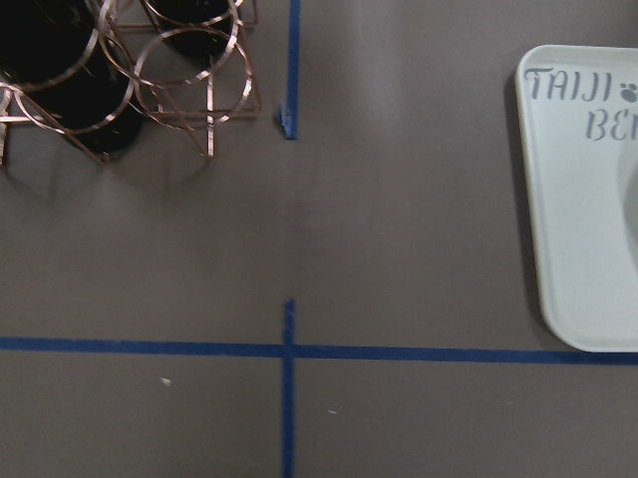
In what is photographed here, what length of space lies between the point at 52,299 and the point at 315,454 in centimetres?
23.8

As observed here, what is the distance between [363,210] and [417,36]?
0.175 metres

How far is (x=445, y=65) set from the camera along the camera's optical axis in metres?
0.419

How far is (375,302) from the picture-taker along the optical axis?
37.0 cm

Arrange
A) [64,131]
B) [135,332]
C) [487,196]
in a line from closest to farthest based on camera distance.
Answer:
1. [64,131]
2. [135,332]
3. [487,196]

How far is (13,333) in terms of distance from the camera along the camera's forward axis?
35.9 cm

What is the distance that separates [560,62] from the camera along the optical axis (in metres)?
0.419

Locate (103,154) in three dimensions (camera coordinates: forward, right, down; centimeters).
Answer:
(38.9, -18.1, -7.3)

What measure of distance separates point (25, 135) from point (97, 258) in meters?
0.129

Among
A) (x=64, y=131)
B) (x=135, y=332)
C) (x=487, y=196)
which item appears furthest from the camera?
(x=487, y=196)

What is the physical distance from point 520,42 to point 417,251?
22.4cm

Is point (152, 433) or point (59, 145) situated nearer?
point (152, 433)

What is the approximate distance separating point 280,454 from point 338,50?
344 millimetres

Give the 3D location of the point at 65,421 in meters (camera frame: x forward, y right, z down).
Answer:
(0.346, -0.190, 0.135)

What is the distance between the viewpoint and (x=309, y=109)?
407 mm

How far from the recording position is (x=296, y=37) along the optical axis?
1.387ft

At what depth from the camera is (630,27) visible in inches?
17.07

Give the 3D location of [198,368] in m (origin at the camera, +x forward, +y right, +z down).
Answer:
(0.356, -0.093, 0.098)

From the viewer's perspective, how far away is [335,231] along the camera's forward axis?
38.3cm

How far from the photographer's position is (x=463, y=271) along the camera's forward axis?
0.377 meters

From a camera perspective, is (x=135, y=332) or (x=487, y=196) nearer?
(x=135, y=332)

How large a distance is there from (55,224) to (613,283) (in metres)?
0.458
